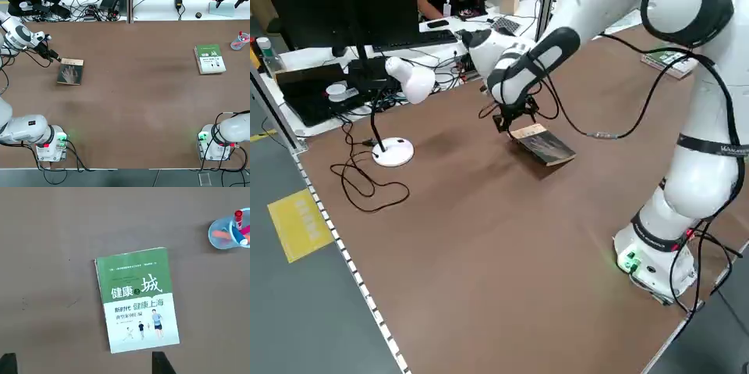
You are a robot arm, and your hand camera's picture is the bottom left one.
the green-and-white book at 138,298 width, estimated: 6.8 inches
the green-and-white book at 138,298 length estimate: 9.6 inches
